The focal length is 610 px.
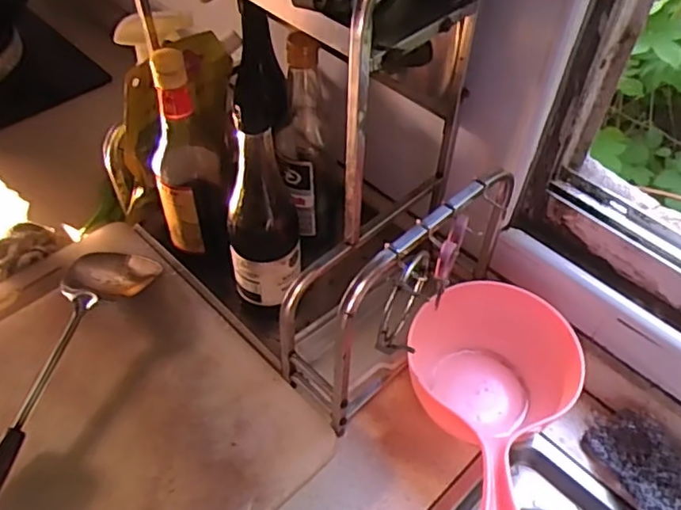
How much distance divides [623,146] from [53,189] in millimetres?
1024

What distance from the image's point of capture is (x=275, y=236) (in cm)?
56.4

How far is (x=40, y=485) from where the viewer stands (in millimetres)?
519

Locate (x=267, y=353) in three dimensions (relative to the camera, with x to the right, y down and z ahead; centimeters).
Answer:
(-7.4, 9.9, 61.2)

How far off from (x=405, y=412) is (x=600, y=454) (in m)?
0.186

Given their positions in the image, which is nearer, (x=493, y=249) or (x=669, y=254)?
(x=669, y=254)

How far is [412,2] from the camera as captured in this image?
439 mm

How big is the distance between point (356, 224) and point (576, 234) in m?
0.218

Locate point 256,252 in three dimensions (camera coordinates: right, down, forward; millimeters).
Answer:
(-79, -3, 567)

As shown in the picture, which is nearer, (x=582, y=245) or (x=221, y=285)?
(x=582, y=245)

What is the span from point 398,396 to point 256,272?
0.192 metres

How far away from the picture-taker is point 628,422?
0.580 meters

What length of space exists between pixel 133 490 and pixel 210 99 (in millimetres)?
392

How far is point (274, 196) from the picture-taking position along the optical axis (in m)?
0.541

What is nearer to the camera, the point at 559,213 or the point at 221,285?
the point at 559,213

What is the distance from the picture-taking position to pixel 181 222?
0.623 metres

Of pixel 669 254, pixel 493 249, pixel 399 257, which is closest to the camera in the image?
pixel 399 257

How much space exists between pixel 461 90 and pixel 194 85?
0.896ft

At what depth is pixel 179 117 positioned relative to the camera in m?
0.546

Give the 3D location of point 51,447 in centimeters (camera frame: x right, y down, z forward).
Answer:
(-25.6, 17.1, 53.9)

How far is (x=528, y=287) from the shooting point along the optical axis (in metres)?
0.617

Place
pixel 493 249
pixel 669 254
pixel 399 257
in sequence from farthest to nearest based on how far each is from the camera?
pixel 493 249 → pixel 669 254 → pixel 399 257

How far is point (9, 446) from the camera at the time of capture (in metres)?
0.526
